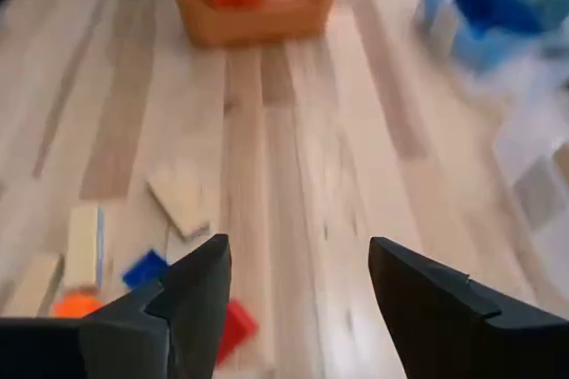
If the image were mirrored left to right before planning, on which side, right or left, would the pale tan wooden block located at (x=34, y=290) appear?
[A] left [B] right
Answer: B
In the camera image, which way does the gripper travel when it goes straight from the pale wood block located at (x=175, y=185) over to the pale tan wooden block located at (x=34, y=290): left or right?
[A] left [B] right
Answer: A
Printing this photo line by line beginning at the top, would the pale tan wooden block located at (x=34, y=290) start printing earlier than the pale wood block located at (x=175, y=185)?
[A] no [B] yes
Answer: A
